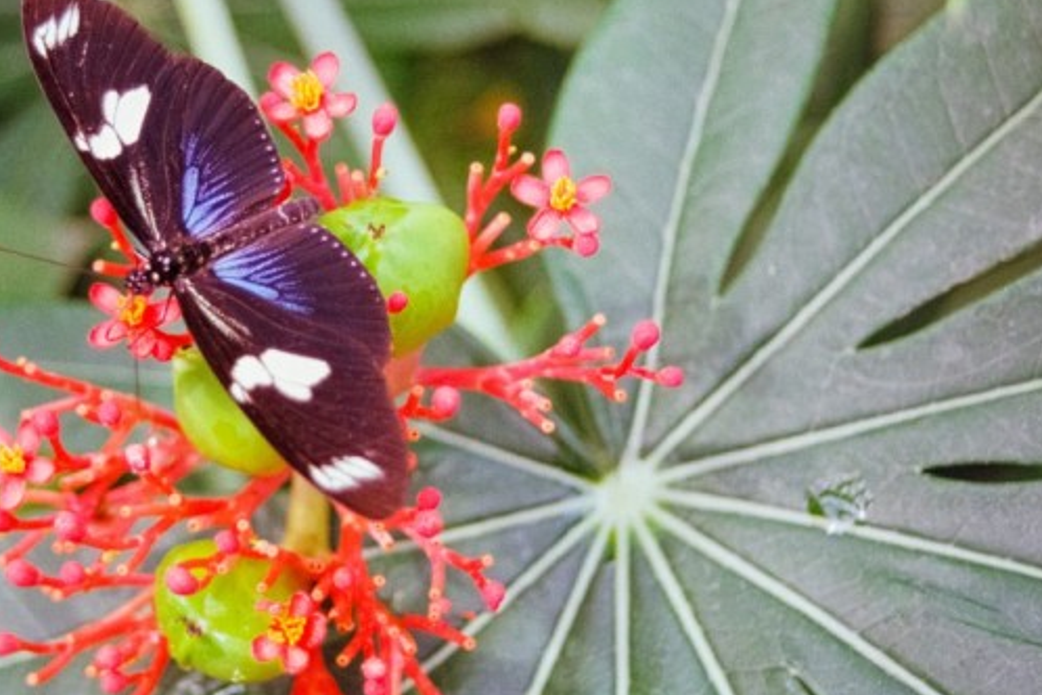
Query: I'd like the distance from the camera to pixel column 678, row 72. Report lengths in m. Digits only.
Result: 0.292
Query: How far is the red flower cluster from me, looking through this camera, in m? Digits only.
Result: 0.262
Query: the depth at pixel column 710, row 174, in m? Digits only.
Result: 0.290
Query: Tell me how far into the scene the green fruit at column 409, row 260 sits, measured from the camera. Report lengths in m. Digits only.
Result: 0.257
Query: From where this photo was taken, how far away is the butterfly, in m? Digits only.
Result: 0.267
